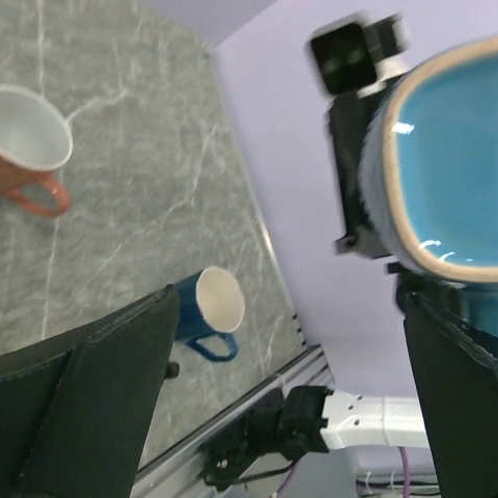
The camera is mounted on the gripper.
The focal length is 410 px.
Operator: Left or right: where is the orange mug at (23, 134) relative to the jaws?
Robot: Left.
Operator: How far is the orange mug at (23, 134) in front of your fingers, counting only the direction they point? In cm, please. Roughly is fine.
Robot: 26 cm.
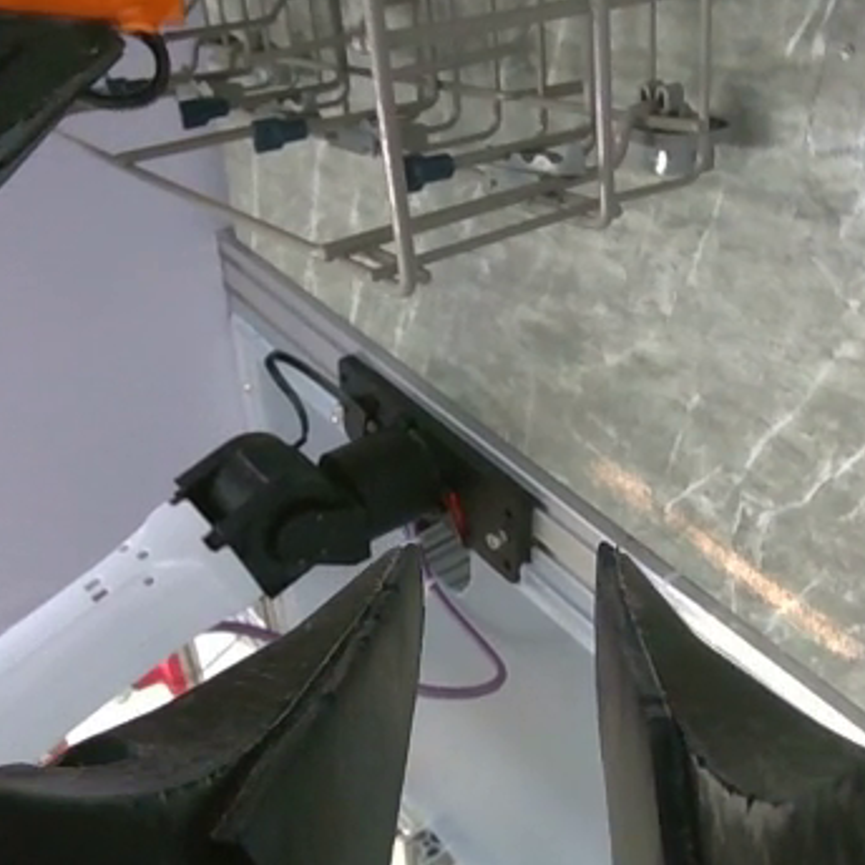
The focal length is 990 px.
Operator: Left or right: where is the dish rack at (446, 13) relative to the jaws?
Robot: Left.
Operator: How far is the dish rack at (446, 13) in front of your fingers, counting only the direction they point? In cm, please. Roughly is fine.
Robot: 38 cm.
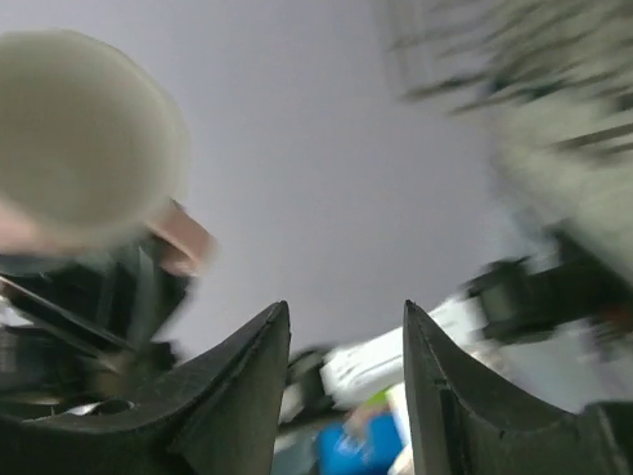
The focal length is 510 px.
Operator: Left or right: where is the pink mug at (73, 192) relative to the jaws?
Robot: Left.
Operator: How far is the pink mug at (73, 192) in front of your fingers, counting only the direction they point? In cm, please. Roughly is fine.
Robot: 8 cm.
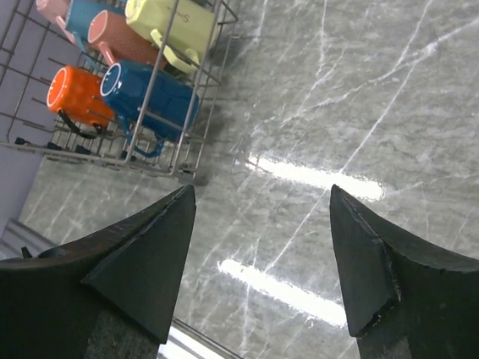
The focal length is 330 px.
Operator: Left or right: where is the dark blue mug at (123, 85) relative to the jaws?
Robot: Left.
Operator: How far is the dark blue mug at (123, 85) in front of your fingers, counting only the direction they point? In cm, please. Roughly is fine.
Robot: 24 cm.
